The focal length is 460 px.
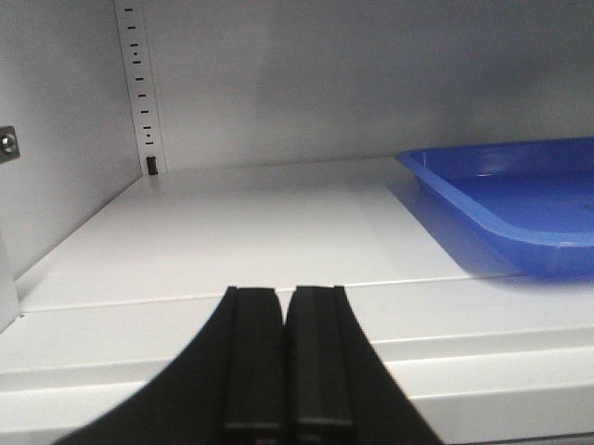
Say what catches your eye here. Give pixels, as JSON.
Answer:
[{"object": "tray", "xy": [483, 199]}]

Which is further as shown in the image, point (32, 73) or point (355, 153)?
point (355, 153)

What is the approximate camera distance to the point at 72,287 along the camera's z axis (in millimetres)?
275

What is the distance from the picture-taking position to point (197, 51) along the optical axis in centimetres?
55.8

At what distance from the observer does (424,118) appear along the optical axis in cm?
59.2

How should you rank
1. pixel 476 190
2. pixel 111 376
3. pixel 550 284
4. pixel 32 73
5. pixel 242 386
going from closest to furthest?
1. pixel 242 386
2. pixel 111 376
3. pixel 550 284
4. pixel 32 73
5. pixel 476 190

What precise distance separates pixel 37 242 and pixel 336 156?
1.244 ft

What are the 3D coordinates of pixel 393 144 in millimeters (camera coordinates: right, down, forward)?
(137, -79, 600)

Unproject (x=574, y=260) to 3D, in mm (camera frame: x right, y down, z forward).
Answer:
(140, 28, 227)

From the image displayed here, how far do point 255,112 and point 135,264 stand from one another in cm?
32.4

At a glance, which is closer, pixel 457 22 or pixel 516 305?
pixel 516 305

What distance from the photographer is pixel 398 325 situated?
8.41 inches

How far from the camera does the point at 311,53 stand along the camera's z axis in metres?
0.564

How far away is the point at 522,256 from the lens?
0.791ft

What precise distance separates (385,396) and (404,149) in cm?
55.5

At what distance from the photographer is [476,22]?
0.563 meters

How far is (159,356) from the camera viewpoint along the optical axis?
0.663 feet

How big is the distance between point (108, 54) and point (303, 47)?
0.226 metres
